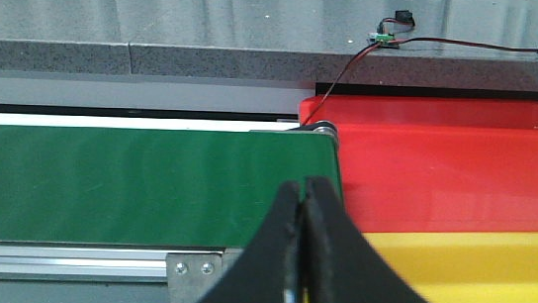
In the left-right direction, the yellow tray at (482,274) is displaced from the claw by 12.9 cm to the right.
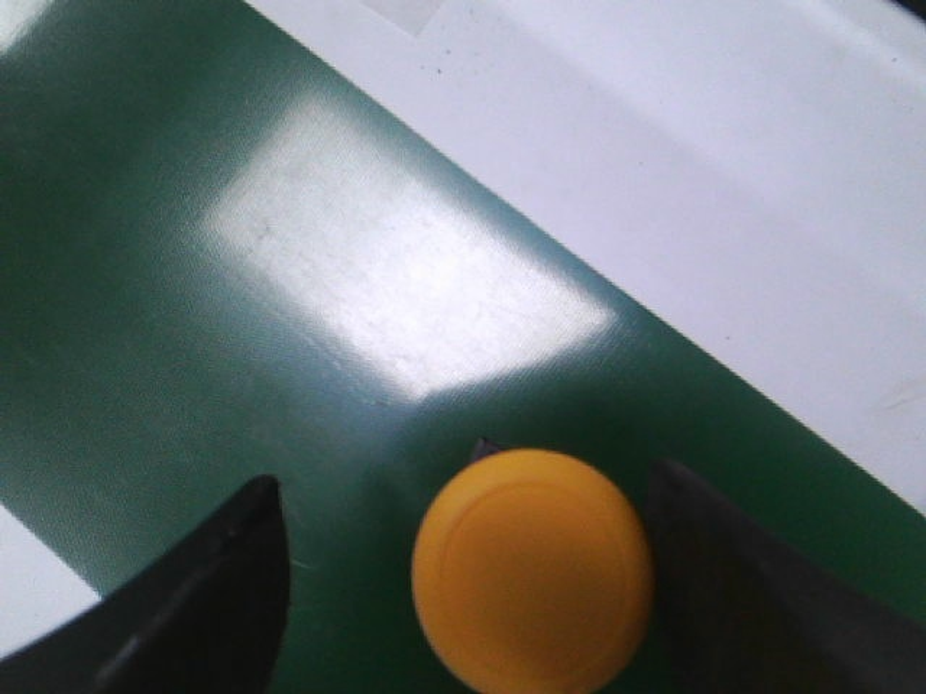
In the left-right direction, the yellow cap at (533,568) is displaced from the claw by 0.8 cm to the right.
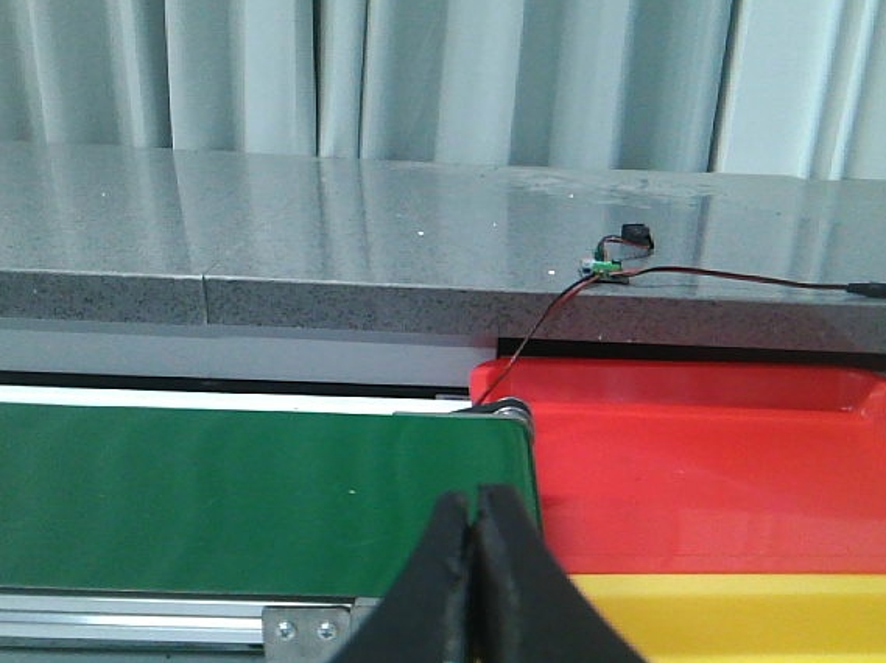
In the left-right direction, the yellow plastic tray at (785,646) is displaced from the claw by 14.2 cm to the right.
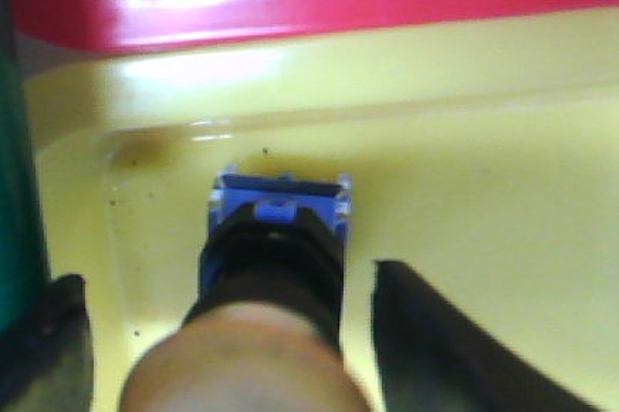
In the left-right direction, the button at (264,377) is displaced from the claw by 0.3 cm to the right.
